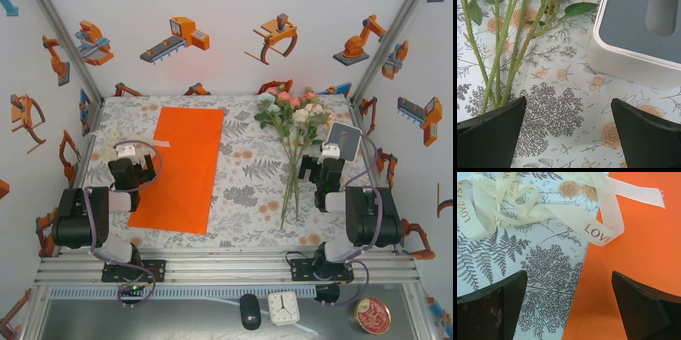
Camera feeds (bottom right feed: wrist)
**Question:** Can you tell me which is farther away, the point at (669,319) or the point at (653,221)?
**Answer:** point at (653,221)

**Question:** need distance the point at (561,293) to the paper @ (639,249)
Use mm.
**Answer:** 112

**Question:** Judging by depth only, is the point at (612,288) nearer to the viewer than the point at (514,278)? Write 1 for yes and 0 for no.
**Answer:** 0

**Question:** Say the depth of the point at (618,265). Use mm.
**Answer:** 169

**Question:** How far is the point at (669,319) from the point at (653,221) (mm)?
**Answer:** 158

**Question:** Can you tell how far the paper @ (639,249) is from the camera (mm)?
**Answer:** 173

**Question:** depth of the point at (561,293)
Use mm.
**Answer:** 162

